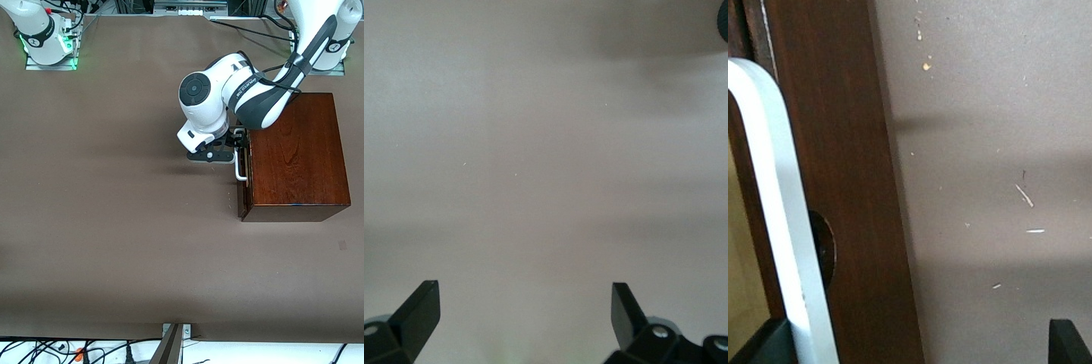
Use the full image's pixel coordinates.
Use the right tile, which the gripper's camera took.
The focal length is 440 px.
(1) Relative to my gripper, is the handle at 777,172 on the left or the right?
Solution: left
